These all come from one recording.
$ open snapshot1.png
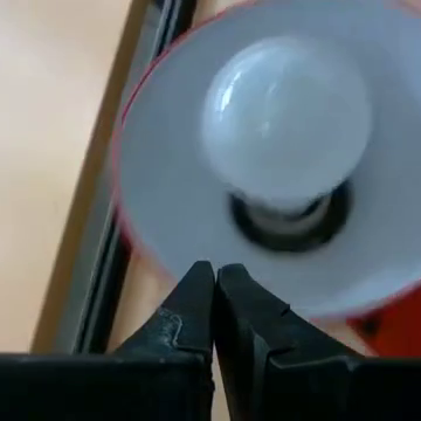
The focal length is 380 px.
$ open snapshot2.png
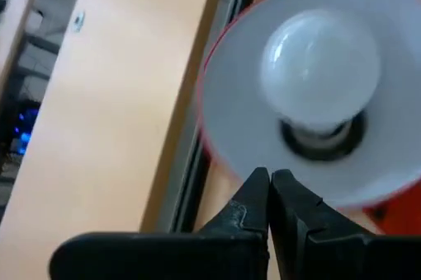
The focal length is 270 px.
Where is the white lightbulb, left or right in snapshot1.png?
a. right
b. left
a

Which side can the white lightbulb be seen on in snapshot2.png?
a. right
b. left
a

